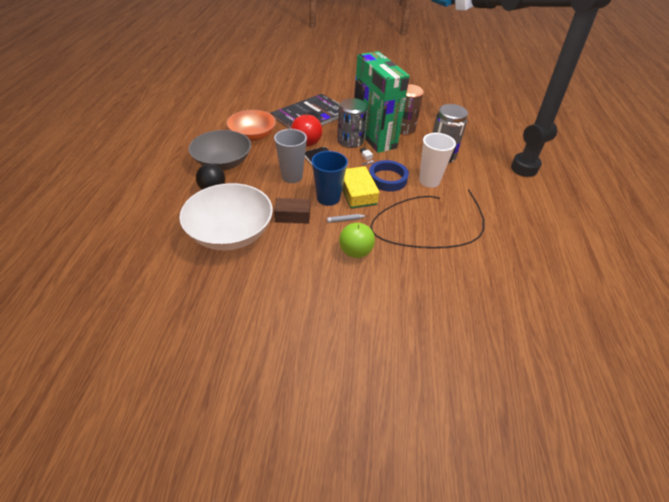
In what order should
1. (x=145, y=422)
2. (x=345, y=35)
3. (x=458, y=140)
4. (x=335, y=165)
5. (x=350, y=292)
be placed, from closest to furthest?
(x=145, y=422), (x=350, y=292), (x=335, y=165), (x=458, y=140), (x=345, y=35)

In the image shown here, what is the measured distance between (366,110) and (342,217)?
335mm

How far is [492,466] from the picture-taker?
0.59 meters

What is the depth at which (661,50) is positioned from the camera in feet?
5.67

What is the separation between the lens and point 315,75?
4.723ft

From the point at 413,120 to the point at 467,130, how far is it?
0.602ft

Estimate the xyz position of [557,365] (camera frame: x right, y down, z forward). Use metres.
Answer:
(0.378, 0.193, 0.709)

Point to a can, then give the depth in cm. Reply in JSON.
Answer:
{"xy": [411, 110], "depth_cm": 113.6}

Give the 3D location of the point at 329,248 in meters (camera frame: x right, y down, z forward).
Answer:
(-0.011, -0.006, 0.877)

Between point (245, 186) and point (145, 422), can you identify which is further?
point (245, 186)

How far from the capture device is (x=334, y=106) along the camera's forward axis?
1.27 m

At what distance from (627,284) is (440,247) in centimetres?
37.5

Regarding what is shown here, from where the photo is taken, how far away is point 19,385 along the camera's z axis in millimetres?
649

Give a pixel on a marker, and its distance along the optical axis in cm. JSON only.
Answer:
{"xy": [344, 217], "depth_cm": 92.8}

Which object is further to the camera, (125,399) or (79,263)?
(79,263)

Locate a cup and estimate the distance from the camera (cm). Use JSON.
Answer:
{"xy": [435, 158], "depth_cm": 96.4}

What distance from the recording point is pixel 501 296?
2.645 feet

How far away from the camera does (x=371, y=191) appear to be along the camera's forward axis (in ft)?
3.12

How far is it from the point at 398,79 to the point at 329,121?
0.29 metres

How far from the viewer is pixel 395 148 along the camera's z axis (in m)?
1.14

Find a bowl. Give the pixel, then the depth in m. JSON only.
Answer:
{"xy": [226, 216], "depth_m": 0.923}
